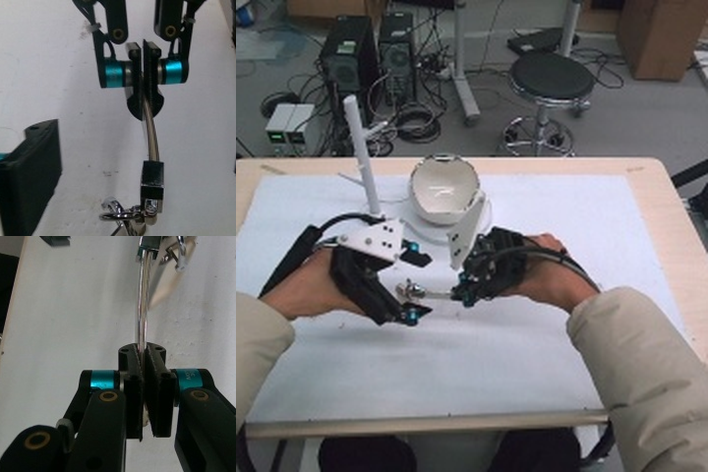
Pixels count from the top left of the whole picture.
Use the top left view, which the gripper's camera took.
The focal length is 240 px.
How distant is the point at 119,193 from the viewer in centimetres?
23.4

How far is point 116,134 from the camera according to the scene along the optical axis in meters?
0.27

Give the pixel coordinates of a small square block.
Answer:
(152,179)

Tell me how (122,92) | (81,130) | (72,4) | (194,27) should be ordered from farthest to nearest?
(72,4) → (194,27) → (122,92) → (81,130)

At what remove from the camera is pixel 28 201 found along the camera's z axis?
7.5cm

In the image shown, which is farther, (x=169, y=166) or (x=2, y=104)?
(x=2, y=104)

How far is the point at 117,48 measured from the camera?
34.6 centimetres

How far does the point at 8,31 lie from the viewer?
15.52 inches

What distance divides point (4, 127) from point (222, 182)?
248 millimetres

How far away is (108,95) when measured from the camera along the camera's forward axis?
303 millimetres

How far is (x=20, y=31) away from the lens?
391 millimetres

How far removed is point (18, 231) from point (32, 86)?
274mm

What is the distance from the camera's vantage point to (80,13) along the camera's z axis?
0.40m

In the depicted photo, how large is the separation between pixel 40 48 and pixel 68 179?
213 millimetres

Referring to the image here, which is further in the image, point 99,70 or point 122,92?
point 122,92

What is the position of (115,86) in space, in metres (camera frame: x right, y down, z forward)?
(-0.001, -0.018, 0.136)

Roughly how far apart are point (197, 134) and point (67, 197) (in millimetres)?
151

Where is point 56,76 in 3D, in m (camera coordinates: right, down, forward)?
(-0.083, -0.056, 0.329)
